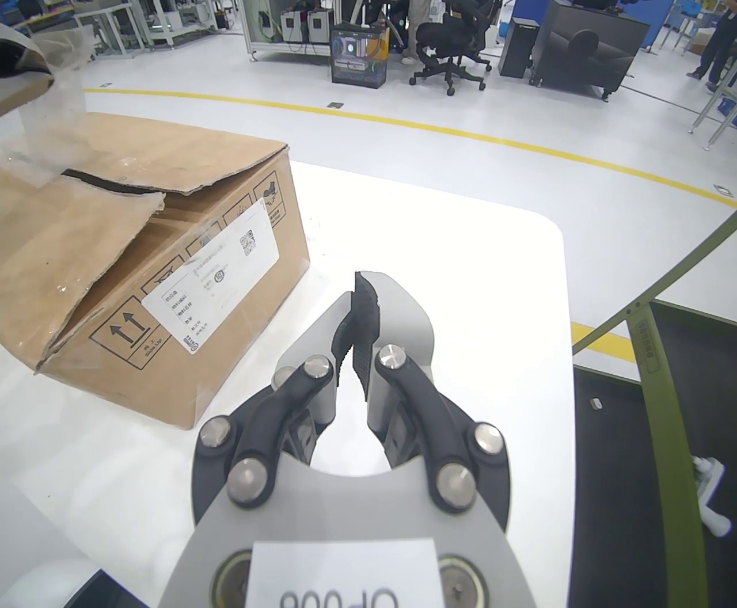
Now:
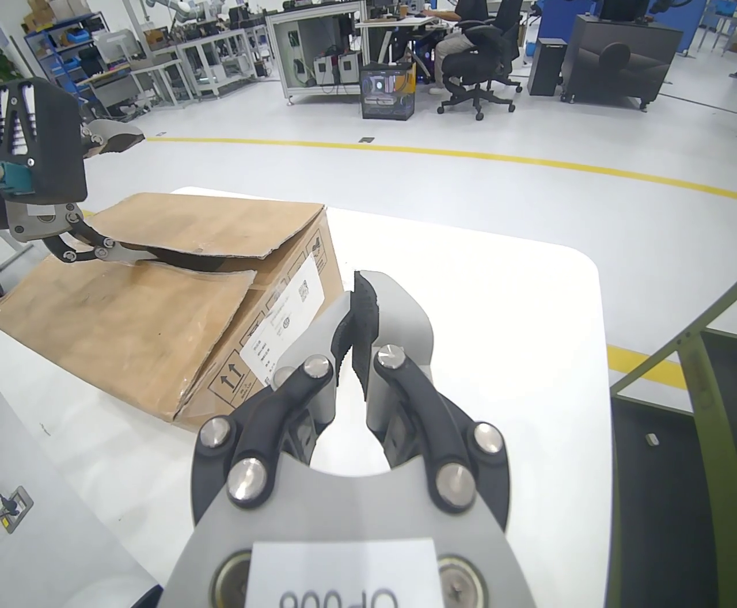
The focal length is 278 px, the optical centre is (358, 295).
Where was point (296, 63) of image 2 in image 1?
[261, 16]
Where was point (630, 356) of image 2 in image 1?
[578, 329]
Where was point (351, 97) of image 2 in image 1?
[320, 59]
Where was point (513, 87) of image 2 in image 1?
[483, 66]
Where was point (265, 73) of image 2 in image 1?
[226, 26]
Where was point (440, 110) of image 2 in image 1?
[412, 81]
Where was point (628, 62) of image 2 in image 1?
[595, 50]
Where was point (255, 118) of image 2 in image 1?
[213, 73]
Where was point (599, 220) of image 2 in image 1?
[557, 201]
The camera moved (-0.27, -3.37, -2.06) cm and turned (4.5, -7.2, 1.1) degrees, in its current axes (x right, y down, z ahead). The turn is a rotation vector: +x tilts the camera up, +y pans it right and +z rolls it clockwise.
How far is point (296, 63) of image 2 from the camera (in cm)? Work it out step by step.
Match in image 1: (261, 16)
Lens distortion: too large to triangulate
Depth by eye ≈ 297.9 cm
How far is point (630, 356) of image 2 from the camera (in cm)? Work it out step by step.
Match in image 1: (578, 329)
Lens distortion: too large to triangulate
Depth by eye ≈ 89.4 cm
